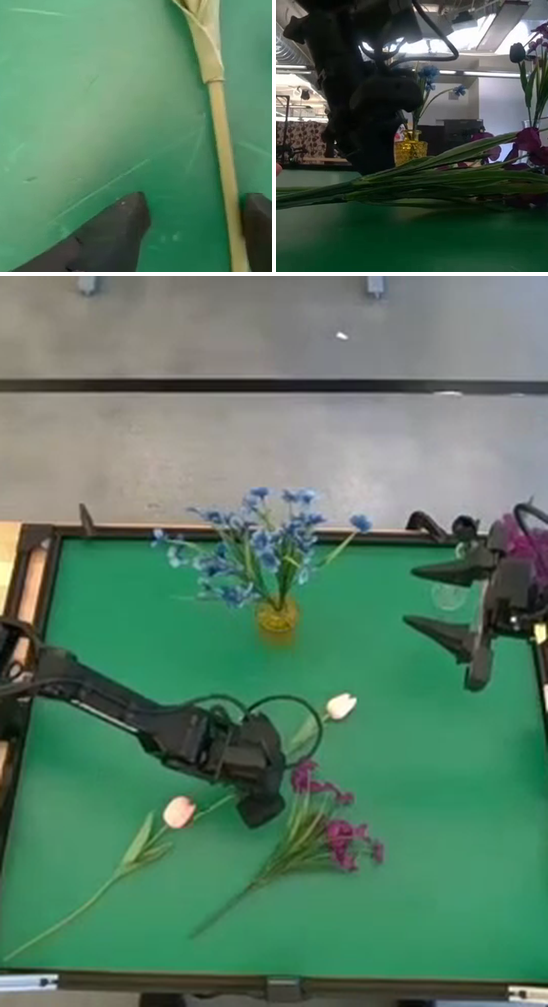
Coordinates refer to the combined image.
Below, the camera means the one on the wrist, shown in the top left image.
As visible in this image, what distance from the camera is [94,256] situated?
0.065 m

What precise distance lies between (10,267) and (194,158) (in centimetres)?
6.5

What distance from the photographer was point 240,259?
0.086 meters

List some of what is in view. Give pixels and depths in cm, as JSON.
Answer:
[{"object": "thin pale-green stem", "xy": [224, 157], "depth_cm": 10.3}]

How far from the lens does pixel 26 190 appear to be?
0.103 meters

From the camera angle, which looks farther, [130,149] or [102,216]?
[130,149]

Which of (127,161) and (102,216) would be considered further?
(127,161)

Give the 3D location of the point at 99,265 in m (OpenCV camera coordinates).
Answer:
(-0.007, 0.024, 0.062)

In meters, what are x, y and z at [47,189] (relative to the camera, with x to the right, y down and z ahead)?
(-0.026, 0.016, 0.103)

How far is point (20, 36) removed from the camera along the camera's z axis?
0.106m

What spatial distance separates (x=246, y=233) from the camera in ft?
0.268

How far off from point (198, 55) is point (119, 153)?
0.126ft

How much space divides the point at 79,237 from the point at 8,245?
0.132ft

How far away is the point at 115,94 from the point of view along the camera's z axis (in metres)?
0.106

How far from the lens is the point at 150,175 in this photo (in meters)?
0.105

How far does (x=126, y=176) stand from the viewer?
10.4 cm
